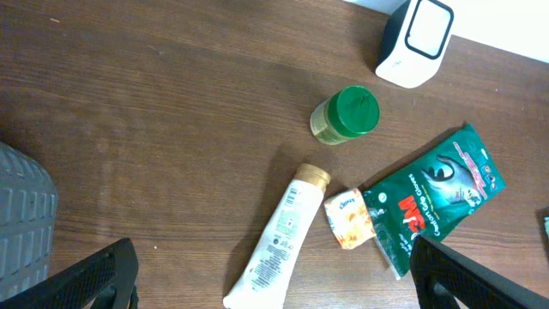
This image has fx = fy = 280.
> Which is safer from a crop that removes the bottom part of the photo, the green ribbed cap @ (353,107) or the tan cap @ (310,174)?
The green ribbed cap.
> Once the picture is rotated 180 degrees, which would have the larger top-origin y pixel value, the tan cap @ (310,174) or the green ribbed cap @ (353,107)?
The green ribbed cap.
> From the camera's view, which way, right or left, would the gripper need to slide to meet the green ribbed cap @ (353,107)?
Right.
